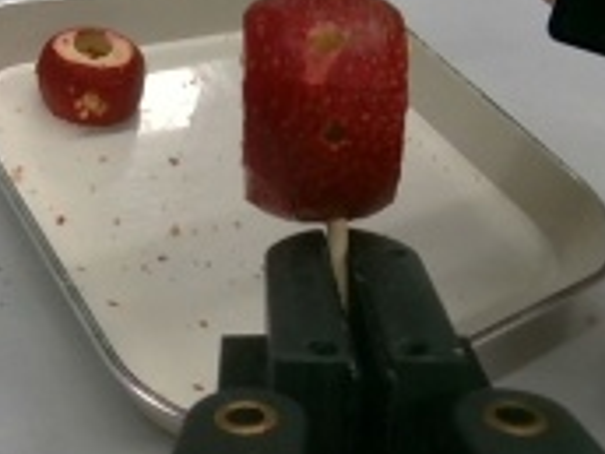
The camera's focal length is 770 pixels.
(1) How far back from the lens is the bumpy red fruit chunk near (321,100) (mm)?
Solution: 79 millimetres
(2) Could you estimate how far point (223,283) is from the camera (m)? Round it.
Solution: 0.18 metres
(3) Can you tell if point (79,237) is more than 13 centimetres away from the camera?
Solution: yep
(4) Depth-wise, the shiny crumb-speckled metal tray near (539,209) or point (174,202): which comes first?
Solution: point (174,202)
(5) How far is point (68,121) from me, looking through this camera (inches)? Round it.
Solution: 8 inches
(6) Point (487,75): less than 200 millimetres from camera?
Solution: nope
